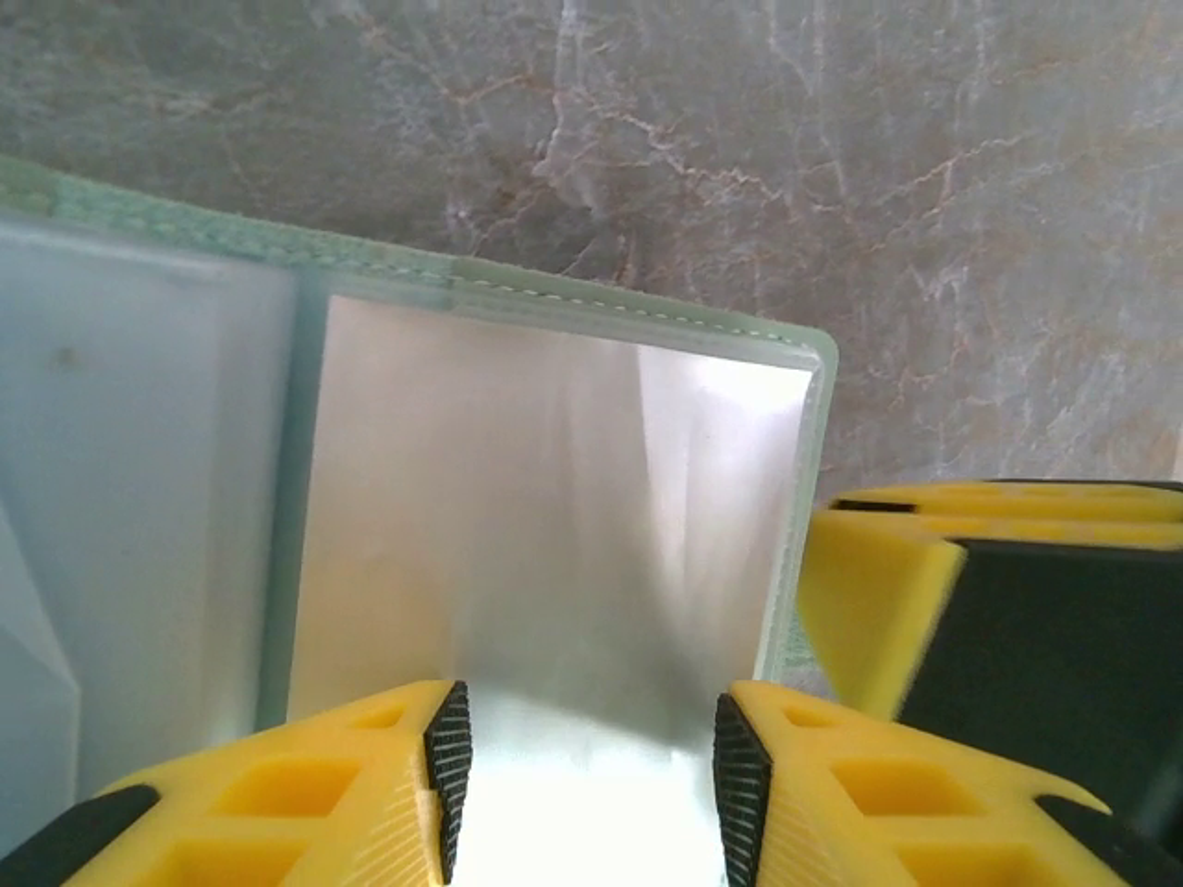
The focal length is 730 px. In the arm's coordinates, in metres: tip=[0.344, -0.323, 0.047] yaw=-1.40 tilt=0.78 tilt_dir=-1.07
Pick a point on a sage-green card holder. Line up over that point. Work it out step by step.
Sage-green card holder: at (167, 462)
Going straight down, the gripper lands at: (498, 657)
Gap right in the image ≈ -0.038 m
Gap up in the image ≈ 0.036 m
Image right, in the arm's axes = (cos(yaw), sin(yaw)) = (cos(-1.40), sin(-1.40)) = (0.170, -0.985)
Image up, in the arm's axes = (-sin(yaw), cos(yaw)) = (0.985, 0.170)
Move = gap right × image right + gap up × image up = -0.038 × (0.170, -0.985) + 0.036 × (0.985, 0.170) = (0.029, 0.044) m
Goal = tip + move = (0.344, -0.323) + (0.029, 0.044) = (0.373, -0.279) m
Length of the move = √(0.029² + 0.044²) = 0.053 m
Lined up before the move (within 0.02 m)? 0.053 ≥ 0.02, so no
